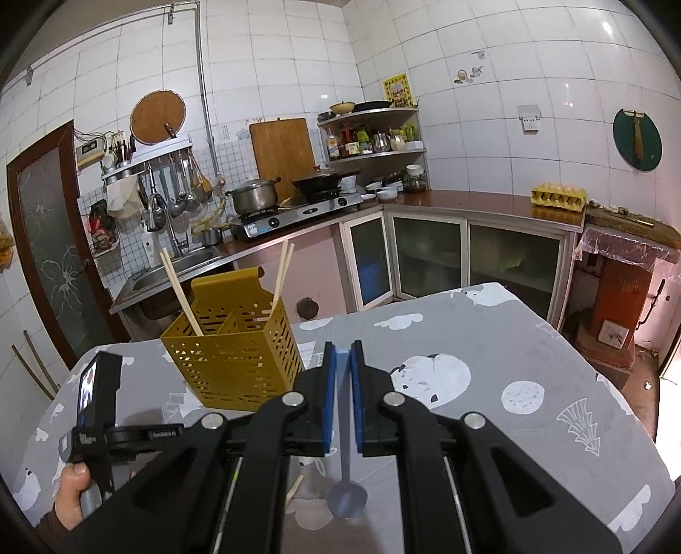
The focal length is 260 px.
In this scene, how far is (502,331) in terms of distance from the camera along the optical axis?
1.138 ft

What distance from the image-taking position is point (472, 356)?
1.058ft

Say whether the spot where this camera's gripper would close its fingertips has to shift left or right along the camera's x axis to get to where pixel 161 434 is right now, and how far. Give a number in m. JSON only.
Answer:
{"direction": "left", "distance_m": 0.166}

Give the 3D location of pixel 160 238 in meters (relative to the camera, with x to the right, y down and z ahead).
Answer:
(-1.088, -0.249, 1.290)

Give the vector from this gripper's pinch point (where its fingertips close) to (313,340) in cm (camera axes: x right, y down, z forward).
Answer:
(-4.6, 6.1, 28.7)

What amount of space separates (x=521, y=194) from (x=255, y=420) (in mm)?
1745

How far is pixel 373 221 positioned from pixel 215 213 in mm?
964

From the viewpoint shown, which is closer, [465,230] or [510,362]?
[510,362]

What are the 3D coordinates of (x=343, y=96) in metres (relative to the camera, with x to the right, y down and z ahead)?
(0.018, -1.513, 1.788)

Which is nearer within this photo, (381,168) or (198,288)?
(198,288)

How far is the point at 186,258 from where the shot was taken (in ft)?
4.09

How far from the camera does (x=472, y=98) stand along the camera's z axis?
122.1 centimetres

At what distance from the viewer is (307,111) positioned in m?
1.66

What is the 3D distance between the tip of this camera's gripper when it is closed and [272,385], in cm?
19.0

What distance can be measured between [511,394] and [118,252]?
1.82 meters

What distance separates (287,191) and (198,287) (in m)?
1.54

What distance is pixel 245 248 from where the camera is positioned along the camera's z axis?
1121mm

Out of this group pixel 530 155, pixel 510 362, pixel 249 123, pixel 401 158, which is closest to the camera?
pixel 510 362

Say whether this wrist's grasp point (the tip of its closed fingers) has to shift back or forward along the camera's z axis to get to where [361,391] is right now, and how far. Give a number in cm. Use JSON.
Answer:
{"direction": "back", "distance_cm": 4.8}

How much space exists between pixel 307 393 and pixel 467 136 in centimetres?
183.8

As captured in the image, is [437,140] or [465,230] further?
[437,140]

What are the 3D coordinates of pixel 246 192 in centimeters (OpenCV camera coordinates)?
(-48.8, -44.8, 123.3)

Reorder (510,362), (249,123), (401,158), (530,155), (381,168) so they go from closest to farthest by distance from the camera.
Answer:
(510,362)
(530,155)
(249,123)
(401,158)
(381,168)

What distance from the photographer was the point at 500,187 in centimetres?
137.1

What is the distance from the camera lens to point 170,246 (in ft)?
4.42

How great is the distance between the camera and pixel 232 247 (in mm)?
1196

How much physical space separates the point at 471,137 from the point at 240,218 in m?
1.51
